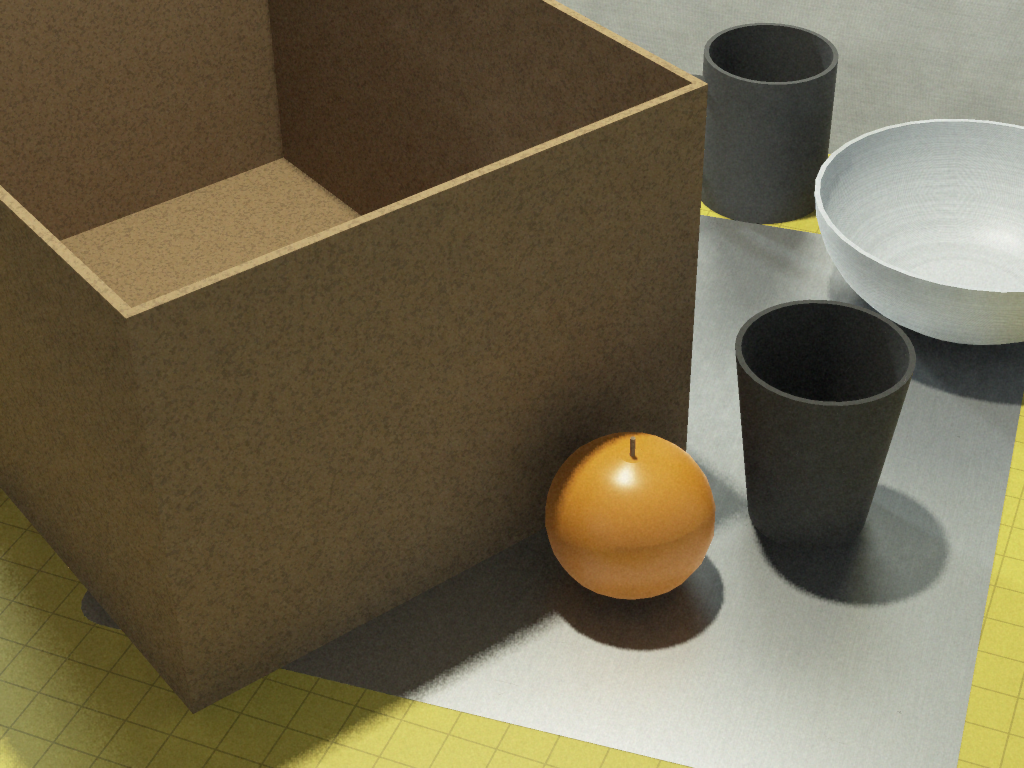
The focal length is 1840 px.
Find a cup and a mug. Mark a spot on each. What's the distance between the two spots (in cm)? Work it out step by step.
Cup: at (814, 441), depth ≈ 86.3 cm
Mug: at (766, 120), depth ≈ 111.4 cm
Offset in the image plane ≈ 18.7 cm
Depth offset = 111.4 − 86.3 = 25.1 cm
Straight-line distance = √(offset in the image plane² + depth offset²) = √(18.7² + 25.1²) = 31.3 cm
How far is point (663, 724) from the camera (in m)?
0.826
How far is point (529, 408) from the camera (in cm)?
87.8
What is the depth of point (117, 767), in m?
0.810
